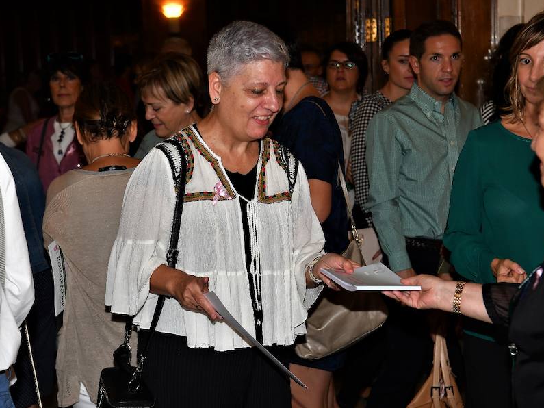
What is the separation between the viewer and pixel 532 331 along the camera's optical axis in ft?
6.34

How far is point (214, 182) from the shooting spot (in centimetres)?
249

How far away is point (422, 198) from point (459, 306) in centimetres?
166

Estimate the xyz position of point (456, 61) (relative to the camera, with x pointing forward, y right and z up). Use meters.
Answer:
(4.25, 1.07, 0.82)

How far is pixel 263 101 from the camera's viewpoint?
98.9 inches

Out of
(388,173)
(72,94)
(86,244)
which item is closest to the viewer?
(86,244)

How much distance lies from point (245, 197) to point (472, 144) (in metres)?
0.94

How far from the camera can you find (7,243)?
2.21 m

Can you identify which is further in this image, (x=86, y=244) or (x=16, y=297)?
(x=86, y=244)

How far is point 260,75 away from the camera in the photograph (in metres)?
2.49

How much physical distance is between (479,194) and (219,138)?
1041 mm

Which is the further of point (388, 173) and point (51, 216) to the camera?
point (388, 173)

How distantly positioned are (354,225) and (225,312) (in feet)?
4.48

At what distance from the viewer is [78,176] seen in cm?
321

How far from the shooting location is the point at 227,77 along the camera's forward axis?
2.52m

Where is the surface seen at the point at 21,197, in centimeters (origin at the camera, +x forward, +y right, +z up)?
(352, -120, 3)

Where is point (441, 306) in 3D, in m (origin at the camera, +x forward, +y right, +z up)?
(2.46, 0.57, -0.34)

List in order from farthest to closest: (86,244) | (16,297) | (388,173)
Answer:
(388,173) → (86,244) → (16,297)

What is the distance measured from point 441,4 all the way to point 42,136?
3.19m

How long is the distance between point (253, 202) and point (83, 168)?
1111mm

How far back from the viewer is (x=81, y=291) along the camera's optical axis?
318cm

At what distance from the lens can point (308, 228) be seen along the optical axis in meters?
2.76

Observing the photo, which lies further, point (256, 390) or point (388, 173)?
point (388, 173)
